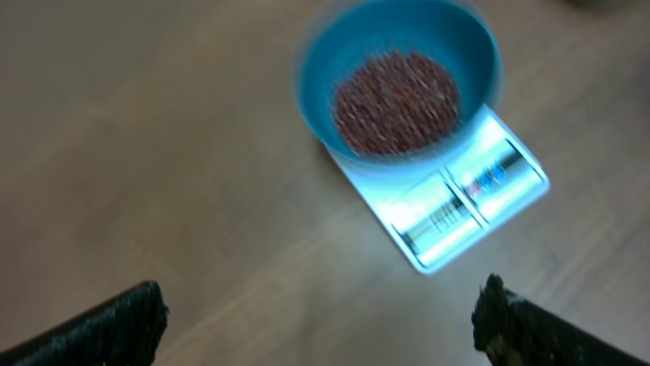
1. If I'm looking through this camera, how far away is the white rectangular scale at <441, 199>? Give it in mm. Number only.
322
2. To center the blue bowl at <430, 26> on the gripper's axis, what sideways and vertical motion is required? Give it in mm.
99 to the right, 69 up
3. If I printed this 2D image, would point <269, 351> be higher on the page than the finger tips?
no
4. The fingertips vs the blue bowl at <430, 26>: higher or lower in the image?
lower
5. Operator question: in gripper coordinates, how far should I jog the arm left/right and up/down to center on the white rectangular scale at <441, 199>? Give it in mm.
113 to the right, 84 down
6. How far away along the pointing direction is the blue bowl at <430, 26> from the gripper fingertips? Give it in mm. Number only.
276
